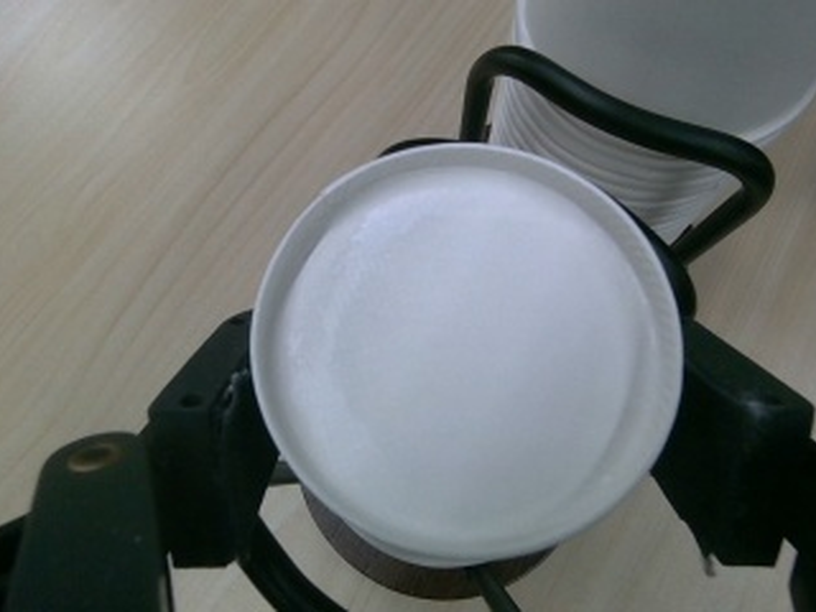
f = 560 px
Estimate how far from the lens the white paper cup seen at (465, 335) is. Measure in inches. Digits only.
3.0
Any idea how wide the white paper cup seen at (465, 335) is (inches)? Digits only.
2.2
